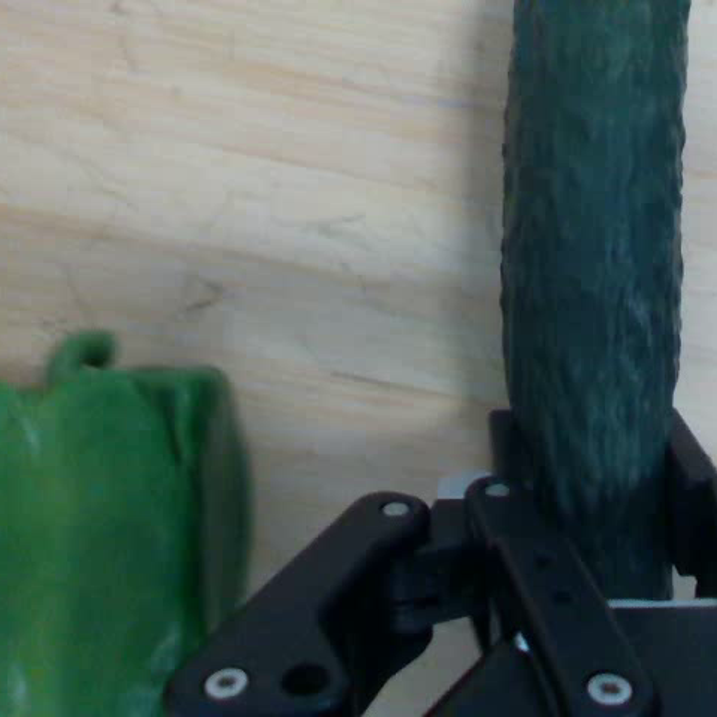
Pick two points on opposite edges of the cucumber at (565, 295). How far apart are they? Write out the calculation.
Actual span ≈ 3.3 cm
Opposite edges: (501, 294), (680, 299)
Span in the image = √((680 - 501)² + (299 - 294)²) = 179 px
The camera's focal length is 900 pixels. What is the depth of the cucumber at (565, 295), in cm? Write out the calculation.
Distance from the camera = focal length · actual span / span in the image = 900 · 3.3 / 179 = 16.6 cm
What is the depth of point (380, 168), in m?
0.210
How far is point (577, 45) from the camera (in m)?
0.160
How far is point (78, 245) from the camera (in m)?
0.206
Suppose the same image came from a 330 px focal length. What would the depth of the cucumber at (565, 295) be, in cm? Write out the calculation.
Distance from the camera = focal length · actual span / span in the image = 330 · 3.3 / 179 = 6.1 cm
